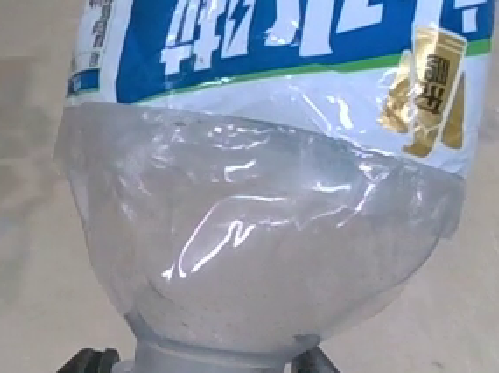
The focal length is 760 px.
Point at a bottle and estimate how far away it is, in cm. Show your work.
Position in the image: (272, 118)
Endpoints: (62, 122), (462, 180)
Size in the image = √((462 - 62)² + (180 - 122)²) = 404 px
Actual size ≈ 5.9 cm
Distance = focal length × actual size / size in the image = 760 × 5.9 / 404 = 11.1 cm
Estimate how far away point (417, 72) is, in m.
0.101
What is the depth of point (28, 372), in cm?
33.0
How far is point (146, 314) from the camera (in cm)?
11.4
